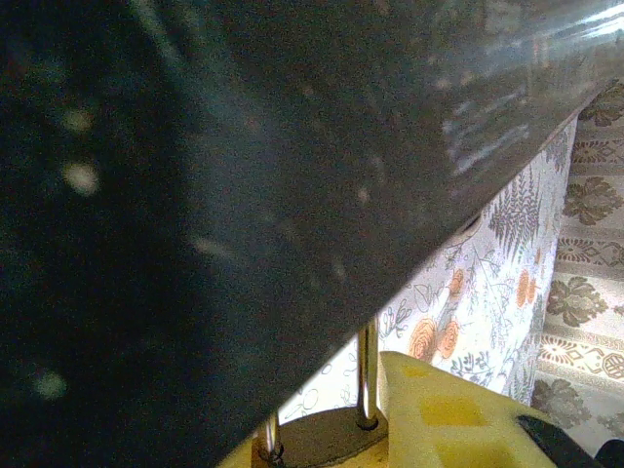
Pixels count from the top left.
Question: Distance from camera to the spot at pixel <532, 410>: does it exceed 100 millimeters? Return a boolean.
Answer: False

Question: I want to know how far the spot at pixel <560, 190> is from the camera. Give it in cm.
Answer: 47.0 centimeters

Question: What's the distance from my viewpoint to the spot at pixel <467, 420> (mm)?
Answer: 68 millimeters

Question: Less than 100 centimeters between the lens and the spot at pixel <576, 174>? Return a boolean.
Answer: True

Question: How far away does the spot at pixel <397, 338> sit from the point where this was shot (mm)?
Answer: 206 millimeters

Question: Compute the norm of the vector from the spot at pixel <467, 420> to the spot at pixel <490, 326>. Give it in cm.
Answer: 28.8 centimeters

